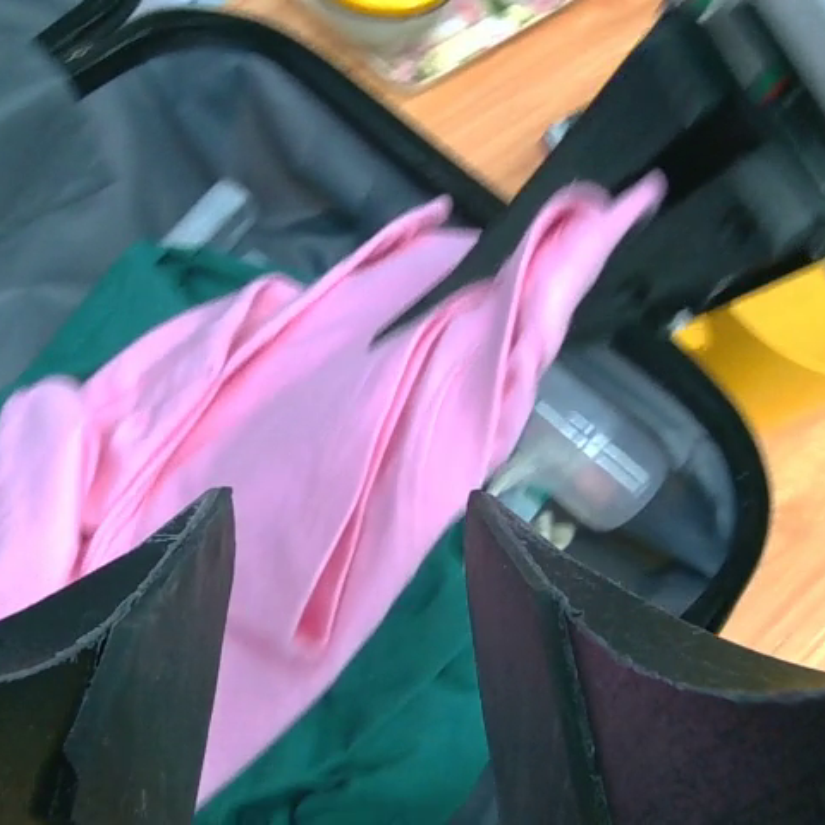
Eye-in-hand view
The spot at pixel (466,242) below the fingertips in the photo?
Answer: no
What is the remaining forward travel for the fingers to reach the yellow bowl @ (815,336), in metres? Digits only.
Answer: 0.259
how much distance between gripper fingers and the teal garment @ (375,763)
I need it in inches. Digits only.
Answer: 6.9
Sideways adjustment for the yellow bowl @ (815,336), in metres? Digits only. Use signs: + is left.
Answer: -0.295
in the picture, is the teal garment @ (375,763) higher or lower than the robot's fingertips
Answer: lower
